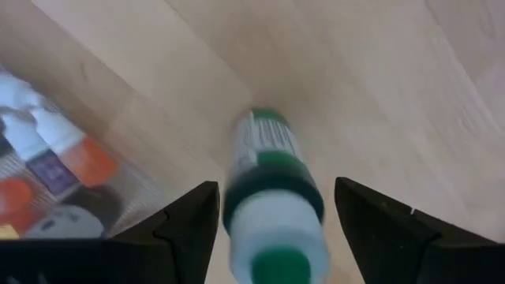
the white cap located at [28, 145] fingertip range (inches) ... 5.4
